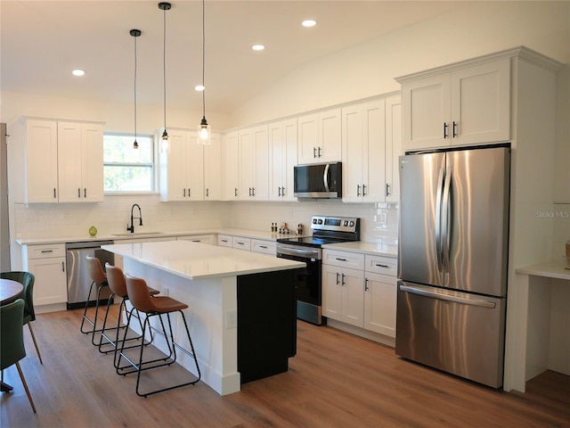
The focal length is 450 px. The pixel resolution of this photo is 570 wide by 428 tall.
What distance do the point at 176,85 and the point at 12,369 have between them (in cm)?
407

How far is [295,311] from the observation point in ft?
12.2

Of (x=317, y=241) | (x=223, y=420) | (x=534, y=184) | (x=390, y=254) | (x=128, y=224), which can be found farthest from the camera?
(x=128, y=224)

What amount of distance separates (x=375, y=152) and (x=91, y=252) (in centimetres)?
377

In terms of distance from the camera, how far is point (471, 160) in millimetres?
3436

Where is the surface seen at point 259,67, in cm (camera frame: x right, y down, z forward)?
(-34, -195, 607)

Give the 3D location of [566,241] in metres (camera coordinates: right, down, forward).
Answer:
(2.25, 0.22, 3.63)

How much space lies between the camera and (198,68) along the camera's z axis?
5.89m

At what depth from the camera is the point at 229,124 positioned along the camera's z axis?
7.67m

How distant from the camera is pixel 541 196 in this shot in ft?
11.8

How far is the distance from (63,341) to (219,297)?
2.22 m

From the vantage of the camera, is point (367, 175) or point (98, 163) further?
point (98, 163)

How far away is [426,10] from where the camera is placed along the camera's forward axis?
4383 mm

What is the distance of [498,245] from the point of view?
3.33 metres

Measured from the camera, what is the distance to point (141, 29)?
15.5ft

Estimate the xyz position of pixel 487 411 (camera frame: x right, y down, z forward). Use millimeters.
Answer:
(1364, 1328, 3062)

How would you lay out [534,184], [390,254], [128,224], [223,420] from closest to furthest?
[223,420] → [534,184] → [390,254] → [128,224]

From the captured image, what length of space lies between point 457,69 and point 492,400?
2.48 m

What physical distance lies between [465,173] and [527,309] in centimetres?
111

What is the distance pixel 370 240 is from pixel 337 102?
5.70 ft

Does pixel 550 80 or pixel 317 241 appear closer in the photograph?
pixel 550 80

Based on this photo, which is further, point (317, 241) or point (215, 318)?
point (317, 241)

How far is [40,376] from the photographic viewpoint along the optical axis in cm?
366
